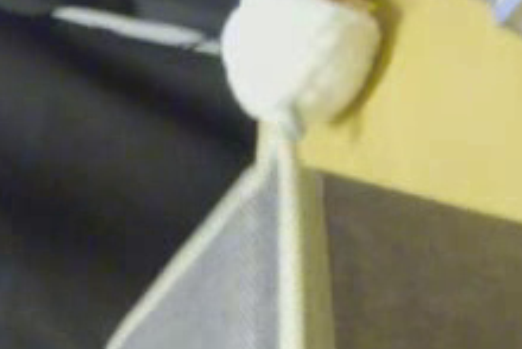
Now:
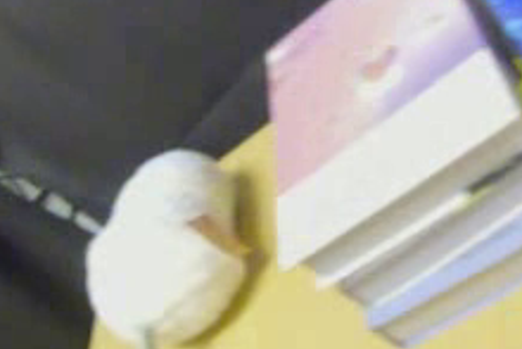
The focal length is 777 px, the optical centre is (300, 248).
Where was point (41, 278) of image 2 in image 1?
[202, 112]
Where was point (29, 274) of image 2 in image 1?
[189, 110]
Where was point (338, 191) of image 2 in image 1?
out of view
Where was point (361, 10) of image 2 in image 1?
out of view
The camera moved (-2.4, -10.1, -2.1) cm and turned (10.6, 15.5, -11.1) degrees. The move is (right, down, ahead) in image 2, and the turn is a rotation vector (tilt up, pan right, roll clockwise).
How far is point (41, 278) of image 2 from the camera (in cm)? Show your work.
Same point in image 1: (202, 112)
Lens distortion: too large to triangulate
Depth ≈ 94.4 cm
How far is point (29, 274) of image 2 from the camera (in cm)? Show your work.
Same point in image 1: (189, 110)
Lens distortion: too large to triangulate
Depth ≈ 93.3 cm
